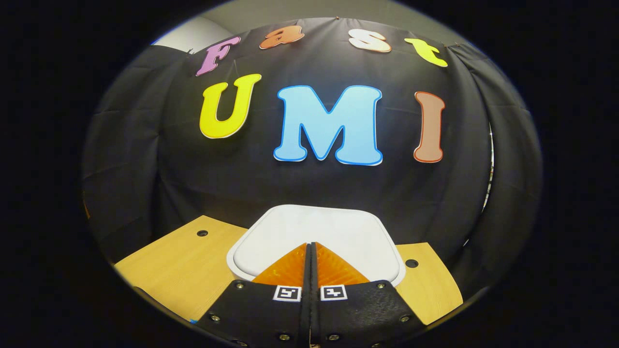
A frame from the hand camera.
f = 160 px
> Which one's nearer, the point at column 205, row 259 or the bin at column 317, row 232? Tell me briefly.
The bin at column 317, row 232, I think.
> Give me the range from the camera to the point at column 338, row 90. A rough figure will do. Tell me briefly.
Somewhere near 41 centimetres.
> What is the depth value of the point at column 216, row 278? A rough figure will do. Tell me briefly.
Estimated at 29 centimetres.
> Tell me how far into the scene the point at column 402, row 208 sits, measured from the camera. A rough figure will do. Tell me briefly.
Somewhere near 49 centimetres.
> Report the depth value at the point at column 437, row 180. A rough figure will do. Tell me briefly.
It's roughly 44 centimetres from the lens.
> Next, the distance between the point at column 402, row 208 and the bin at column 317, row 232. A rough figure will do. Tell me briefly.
Best guess: 42 centimetres.
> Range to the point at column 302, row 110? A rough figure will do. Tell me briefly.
Close to 44 centimetres.
